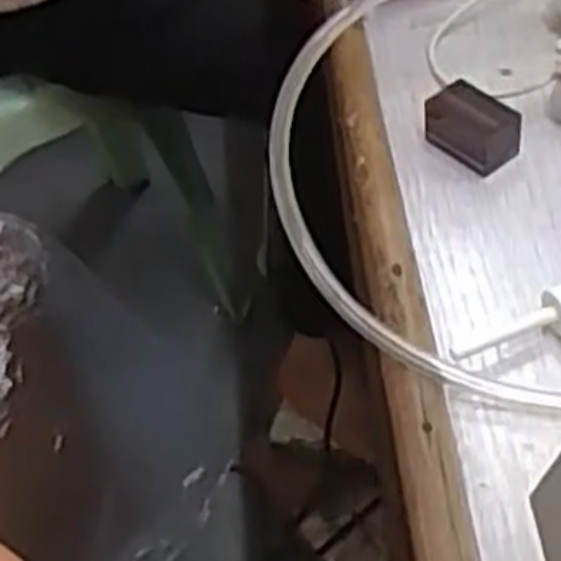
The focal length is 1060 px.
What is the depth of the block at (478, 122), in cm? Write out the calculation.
Edges: (428, 98), (517, 155)
Real size ≈ 4.8 cm
Size in pixels = √((517 − 428)² + (155 − 98)²) = 106 px
Depth = focal length × real size ÷ size in pixels = 1060 × 4.8 ÷ 106 = 48.0 cm
